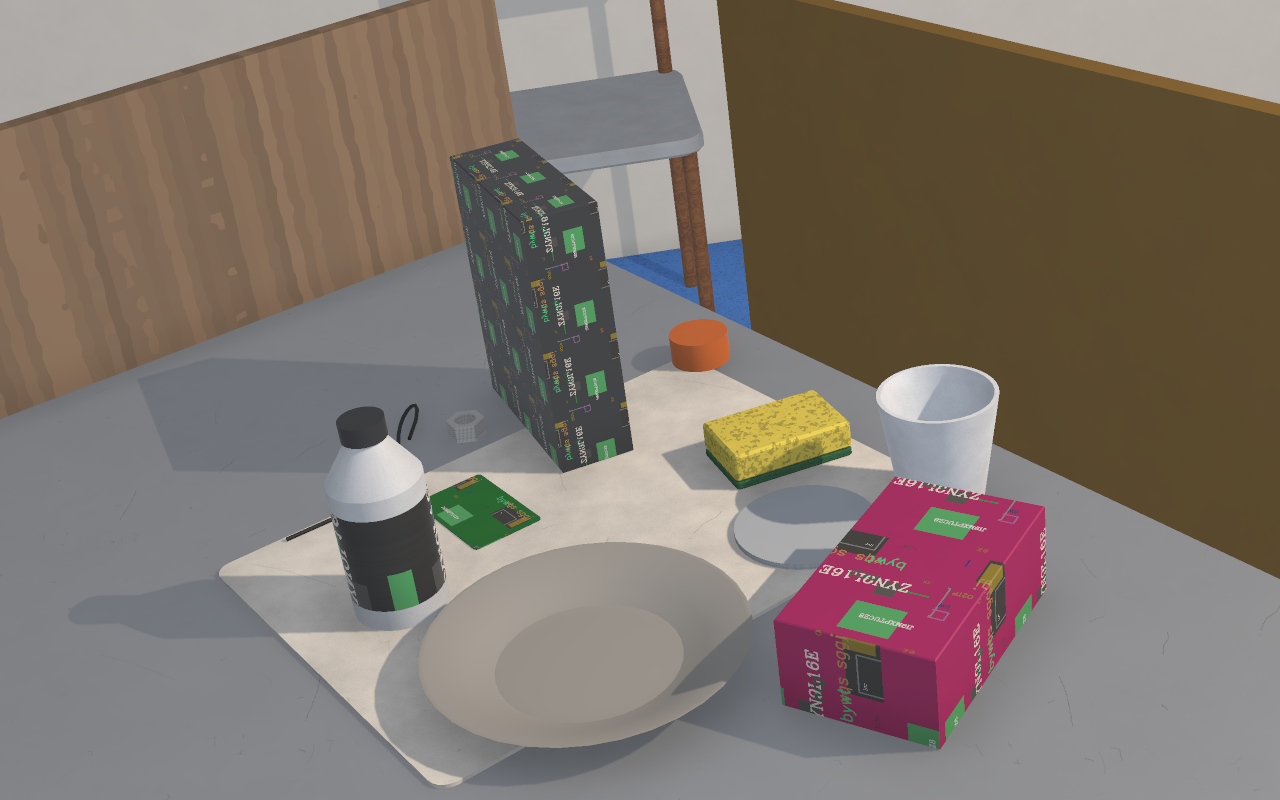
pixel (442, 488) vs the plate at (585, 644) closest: the plate at (585, 644)
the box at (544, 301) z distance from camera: 1.19 meters
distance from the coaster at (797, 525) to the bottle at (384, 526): 0.27 meters
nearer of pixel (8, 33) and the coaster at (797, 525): the coaster at (797, 525)
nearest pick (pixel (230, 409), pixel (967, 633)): pixel (967, 633)
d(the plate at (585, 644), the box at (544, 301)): 0.25 meters
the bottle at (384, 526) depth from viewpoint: 1.07 meters
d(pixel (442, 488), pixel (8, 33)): 2.56 meters
